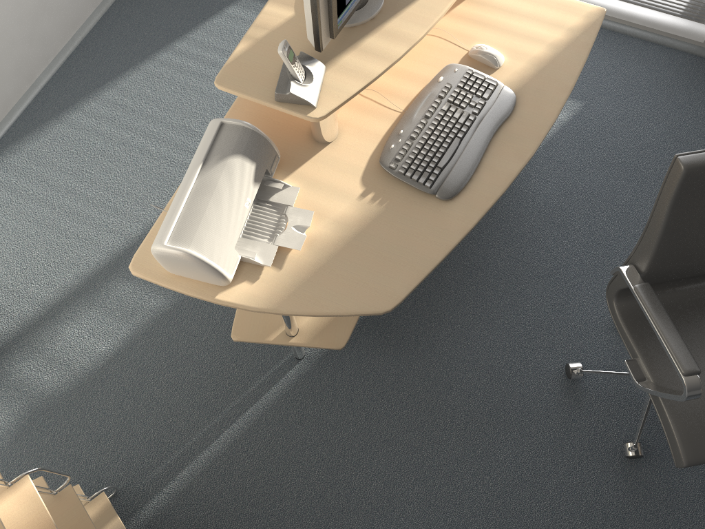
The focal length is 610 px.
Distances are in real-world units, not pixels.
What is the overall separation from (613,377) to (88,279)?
2068mm

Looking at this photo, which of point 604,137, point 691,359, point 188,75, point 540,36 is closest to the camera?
point 691,359

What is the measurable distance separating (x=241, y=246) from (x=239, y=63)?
0.54 metres

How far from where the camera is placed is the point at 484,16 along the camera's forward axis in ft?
6.68

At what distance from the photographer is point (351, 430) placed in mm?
2188

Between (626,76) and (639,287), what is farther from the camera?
(626,76)

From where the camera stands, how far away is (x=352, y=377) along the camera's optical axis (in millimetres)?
2271

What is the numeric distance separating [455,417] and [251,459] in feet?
2.43

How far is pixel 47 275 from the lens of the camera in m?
2.47

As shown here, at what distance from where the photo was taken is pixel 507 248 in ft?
8.16

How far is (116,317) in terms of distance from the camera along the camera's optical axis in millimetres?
2385

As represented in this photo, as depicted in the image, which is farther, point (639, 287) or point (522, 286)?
point (522, 286)

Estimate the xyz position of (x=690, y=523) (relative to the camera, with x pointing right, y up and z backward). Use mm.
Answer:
(1129, -864, -2042)

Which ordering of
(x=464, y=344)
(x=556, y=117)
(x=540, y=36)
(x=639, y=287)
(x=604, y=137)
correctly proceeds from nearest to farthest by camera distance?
1. (x=639, y=287)
2. (x=556, y=117)
3. (x=540, y=36)
4. (x=464, y=344)
5. (x=604, y=137)

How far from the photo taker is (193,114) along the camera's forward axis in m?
2.80

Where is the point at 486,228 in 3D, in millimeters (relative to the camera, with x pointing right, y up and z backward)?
(554, 150, -2528)

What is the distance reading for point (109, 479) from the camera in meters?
2.13

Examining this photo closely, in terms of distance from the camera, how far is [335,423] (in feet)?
7.21

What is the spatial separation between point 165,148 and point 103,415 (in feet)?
3.88

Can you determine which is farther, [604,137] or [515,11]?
[604,137]

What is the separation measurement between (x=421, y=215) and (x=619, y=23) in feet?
6.39

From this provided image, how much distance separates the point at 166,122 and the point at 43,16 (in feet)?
2.40

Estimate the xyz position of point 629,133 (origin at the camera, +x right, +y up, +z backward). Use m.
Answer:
(1.23, 0.58, -2.72)
